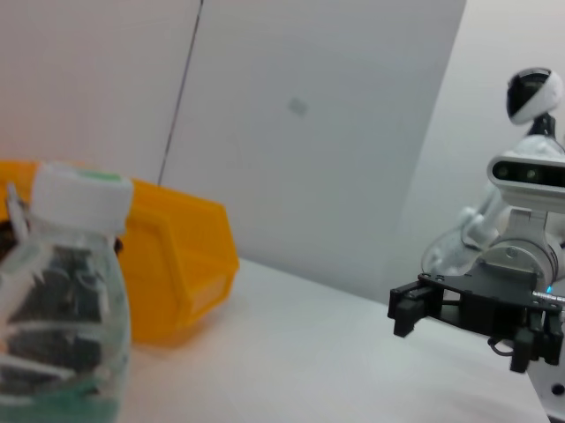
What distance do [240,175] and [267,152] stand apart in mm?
58

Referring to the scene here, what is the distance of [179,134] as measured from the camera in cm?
86.9

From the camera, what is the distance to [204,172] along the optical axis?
2.854ft

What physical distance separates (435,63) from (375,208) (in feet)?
0.753

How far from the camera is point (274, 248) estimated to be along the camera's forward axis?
864mm

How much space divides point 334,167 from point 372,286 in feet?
0.643

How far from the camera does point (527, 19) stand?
2.216 metres

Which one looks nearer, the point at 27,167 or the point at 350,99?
the point at 27,167

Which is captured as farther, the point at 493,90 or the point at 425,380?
the point at 493,90

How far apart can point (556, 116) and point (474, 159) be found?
35.4 cm

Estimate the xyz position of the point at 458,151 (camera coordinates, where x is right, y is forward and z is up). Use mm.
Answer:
(777, 2310, 269)

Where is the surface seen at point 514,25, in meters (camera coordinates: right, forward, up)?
(0.973, 2.225, 0.772)

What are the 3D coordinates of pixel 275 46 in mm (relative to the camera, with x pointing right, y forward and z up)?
(-1, 830, 259)

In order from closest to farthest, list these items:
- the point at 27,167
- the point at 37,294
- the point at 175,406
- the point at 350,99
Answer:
1. the point at 37,294
2. the point at 175,406
3. the point at 27,167
4. the point at 350,99

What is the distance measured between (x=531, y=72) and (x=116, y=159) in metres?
1.667

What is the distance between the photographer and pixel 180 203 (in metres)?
0.575

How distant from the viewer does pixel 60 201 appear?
0.180 meters

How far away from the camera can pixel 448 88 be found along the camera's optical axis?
2.296 m

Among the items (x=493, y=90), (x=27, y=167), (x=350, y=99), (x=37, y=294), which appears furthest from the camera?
(x=493, y=90)

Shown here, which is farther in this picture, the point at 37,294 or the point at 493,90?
the point at 493,90

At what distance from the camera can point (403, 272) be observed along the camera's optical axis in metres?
2.420

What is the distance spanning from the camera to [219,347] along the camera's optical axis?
1.670 feet

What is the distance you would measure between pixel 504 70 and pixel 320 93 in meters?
1.716
